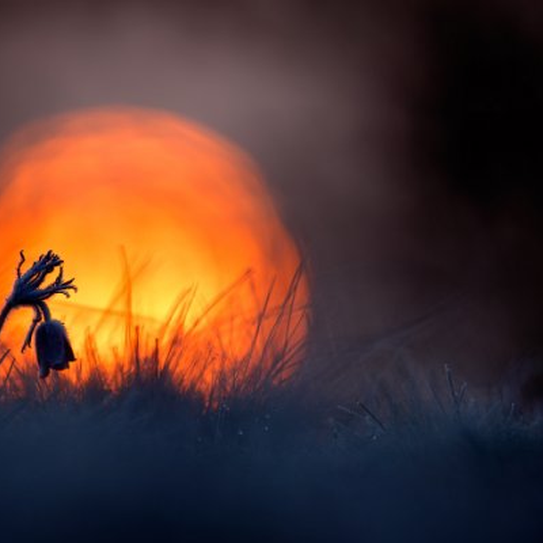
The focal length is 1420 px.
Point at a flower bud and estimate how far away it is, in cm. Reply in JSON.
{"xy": [52, 348], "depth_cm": 74.7}
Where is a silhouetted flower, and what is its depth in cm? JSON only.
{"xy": [35, 300], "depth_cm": 75.7}
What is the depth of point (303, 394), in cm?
73.9
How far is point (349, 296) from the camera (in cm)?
84.9
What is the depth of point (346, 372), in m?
0.756
